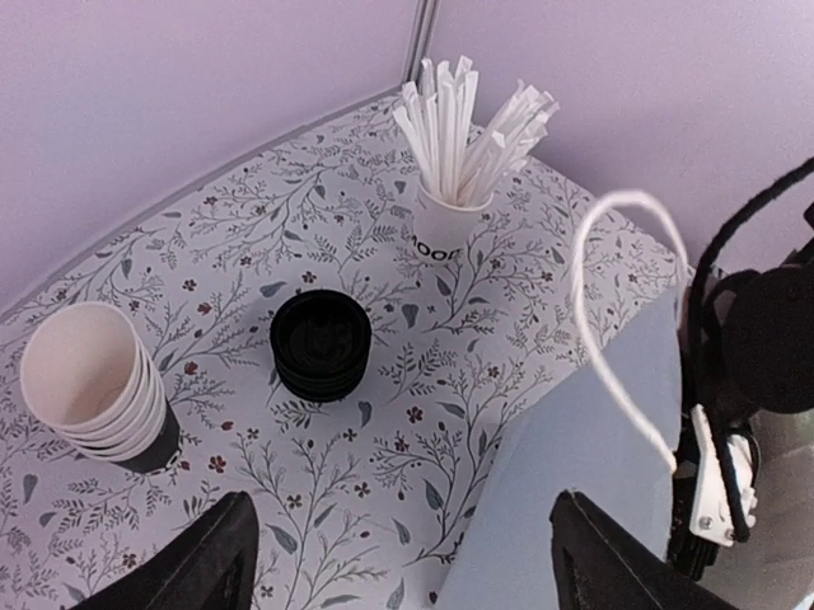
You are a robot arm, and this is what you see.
Sideways, where's the white cup at <441, 225> compared to the fingertips in meters? A rough figure will do. -> The lateral offset of the white cup at <441, 225> from the gripper fingertips is 0.04 m to the right.
depth from camera for the white cup at <441, 225>
In meters, please. A rough figure will do. -> The white cup at <441, 225> has a depth from the camera of 0.48 m.
